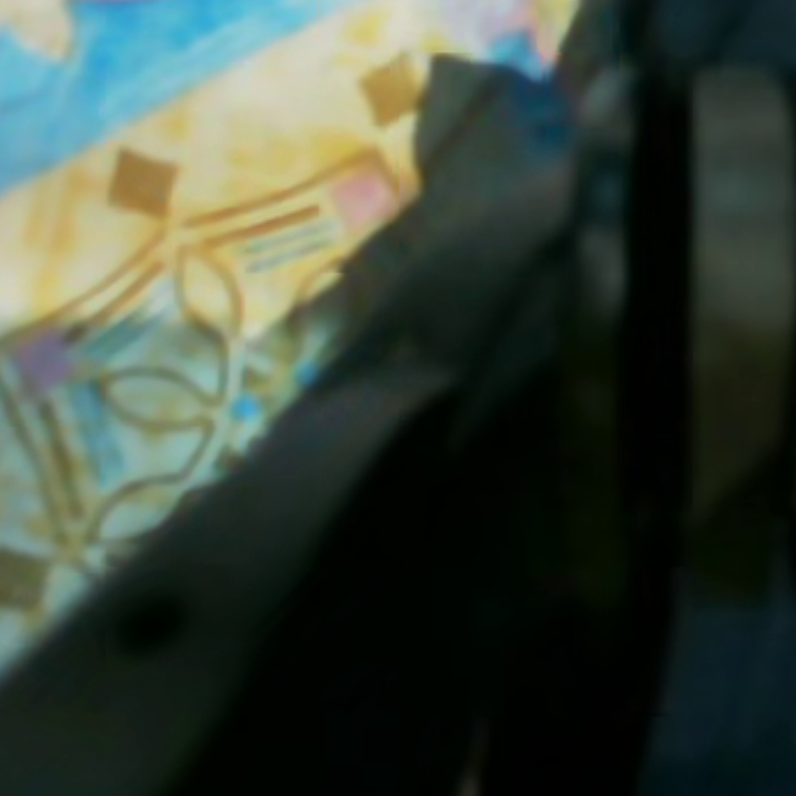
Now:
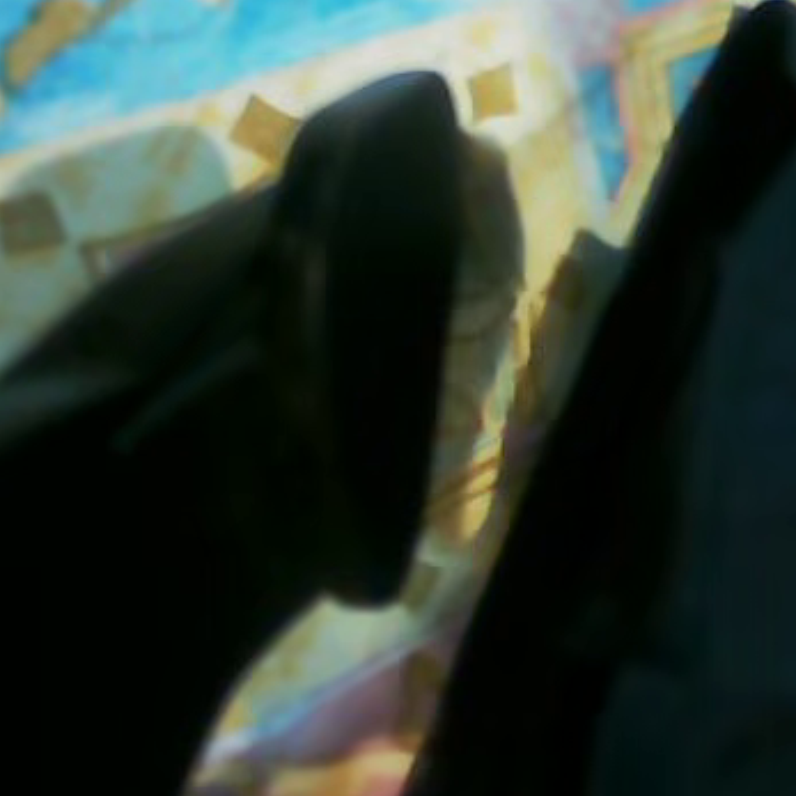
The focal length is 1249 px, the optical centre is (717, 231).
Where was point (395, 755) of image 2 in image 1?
out of view
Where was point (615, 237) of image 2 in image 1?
hidden
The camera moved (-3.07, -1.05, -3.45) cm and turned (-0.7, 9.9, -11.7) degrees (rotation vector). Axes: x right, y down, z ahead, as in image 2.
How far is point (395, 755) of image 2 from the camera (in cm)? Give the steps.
Same point in image 1: out of view, so can't triangulate
Depth ~ 17.3 cm
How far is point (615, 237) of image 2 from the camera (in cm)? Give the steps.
Same point in image 1: hidden, so can't triangulate
Depth ~ 18.5 cm
